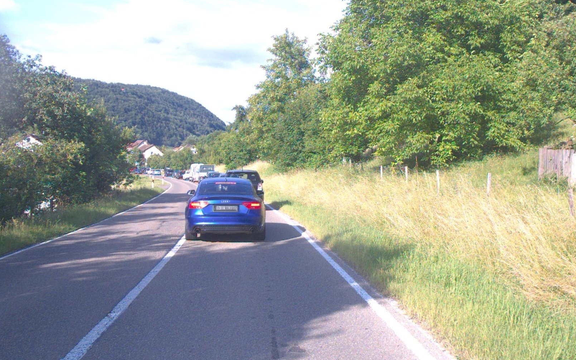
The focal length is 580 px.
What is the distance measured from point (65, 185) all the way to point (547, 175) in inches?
741

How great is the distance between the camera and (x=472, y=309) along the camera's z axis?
20.7 ft

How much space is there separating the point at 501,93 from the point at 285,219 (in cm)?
1256

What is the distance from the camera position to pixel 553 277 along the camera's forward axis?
670cm

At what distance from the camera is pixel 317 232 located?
14.5 meters

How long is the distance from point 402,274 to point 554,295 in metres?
2.30

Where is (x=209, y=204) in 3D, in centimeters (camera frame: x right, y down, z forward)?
(-165, 48, 1228)

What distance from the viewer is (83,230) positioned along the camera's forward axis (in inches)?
608

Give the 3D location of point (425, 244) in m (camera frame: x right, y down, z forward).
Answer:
(2.45, 1.10, 10.37)

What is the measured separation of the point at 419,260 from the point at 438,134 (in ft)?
52.0

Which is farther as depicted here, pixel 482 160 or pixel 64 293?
pixel 482 160

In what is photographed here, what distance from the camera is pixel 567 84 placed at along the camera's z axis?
16.4 metres

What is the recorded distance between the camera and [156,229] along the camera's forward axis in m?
15.6

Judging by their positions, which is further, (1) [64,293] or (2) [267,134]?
(2) [267,134]

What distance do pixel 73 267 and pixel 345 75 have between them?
17776 mm

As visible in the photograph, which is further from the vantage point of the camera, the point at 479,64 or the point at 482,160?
the point at 482,160

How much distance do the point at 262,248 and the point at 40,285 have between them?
497 centimetres

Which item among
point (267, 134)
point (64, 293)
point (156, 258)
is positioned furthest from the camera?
point (267, 134)

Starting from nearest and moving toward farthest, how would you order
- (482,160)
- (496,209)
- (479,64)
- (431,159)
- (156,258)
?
(156,258), (496,209), (479,64), (482,160), (431,159)

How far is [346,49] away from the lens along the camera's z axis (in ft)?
79.7

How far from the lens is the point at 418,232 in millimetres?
12065

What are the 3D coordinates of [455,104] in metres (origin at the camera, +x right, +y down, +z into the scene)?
(6.66, -2.88, 23.17)

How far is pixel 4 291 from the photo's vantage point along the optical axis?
738 cm
